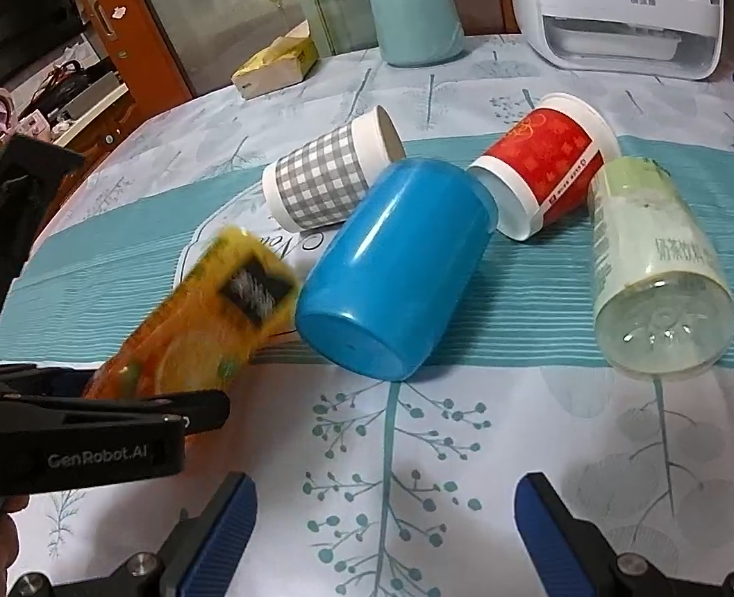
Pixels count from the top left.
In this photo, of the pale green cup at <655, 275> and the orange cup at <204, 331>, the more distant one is the orange cup.
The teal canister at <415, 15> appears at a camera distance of 44.2 cm.
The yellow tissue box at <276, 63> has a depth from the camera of 54.4 cm.
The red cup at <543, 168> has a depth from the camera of 20.5 cm.
